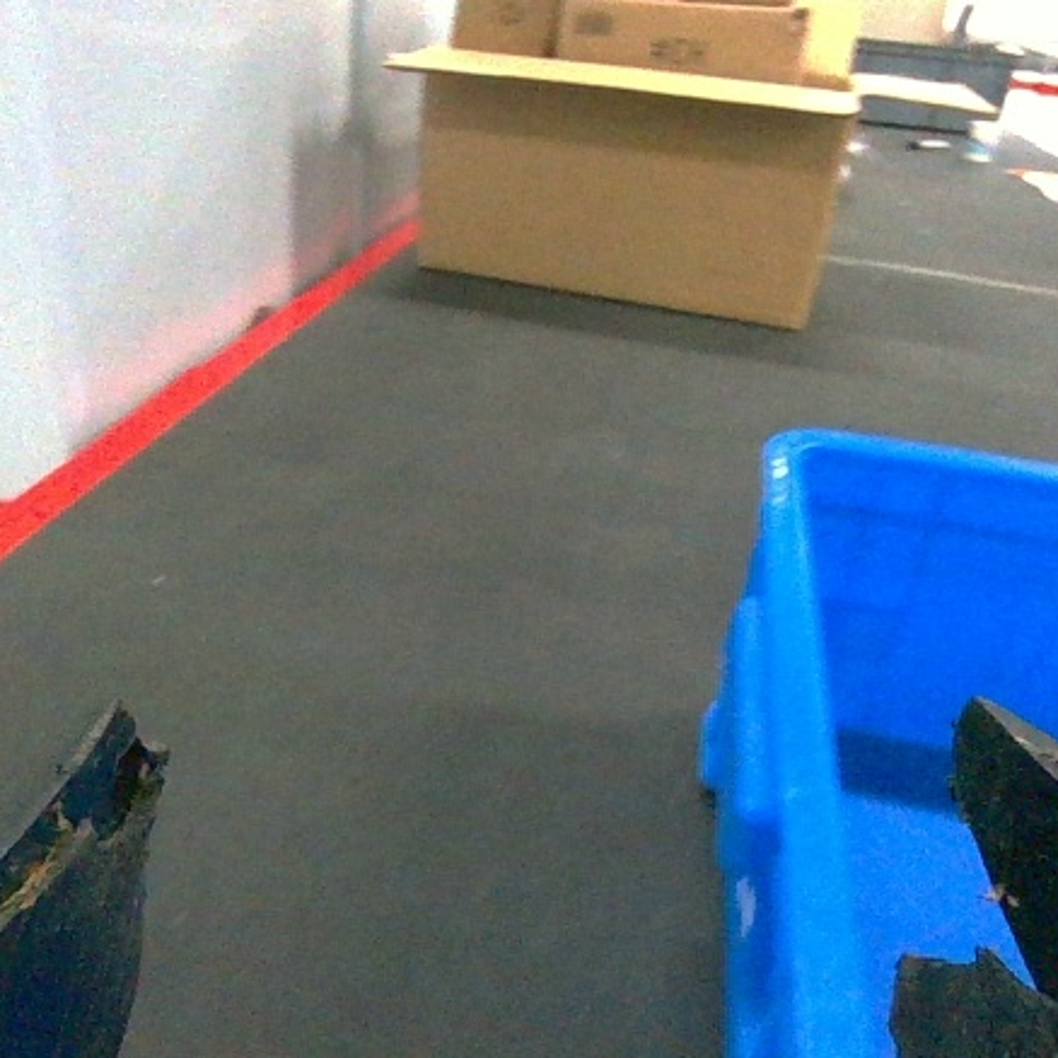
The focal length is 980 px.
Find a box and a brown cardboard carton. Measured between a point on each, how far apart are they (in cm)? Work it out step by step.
Box: at (752, 42), depth ≈ 98.5 cm
Brown cardboard carton: at (506, 10), depth ≈ 106.4 cm
Offset across the image ≈ 25.8 cm
Depth offset = 106.4 − 98.5 = 7.9 cm
Total distance = √(offset across the image² + depth offset²) = √(25.8² + 7.9²) = 27.0 cm
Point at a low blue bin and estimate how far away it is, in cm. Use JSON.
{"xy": [923, 578], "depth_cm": 44.1}
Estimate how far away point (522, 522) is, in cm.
69.2
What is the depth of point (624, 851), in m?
0.438
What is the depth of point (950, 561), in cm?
43.4
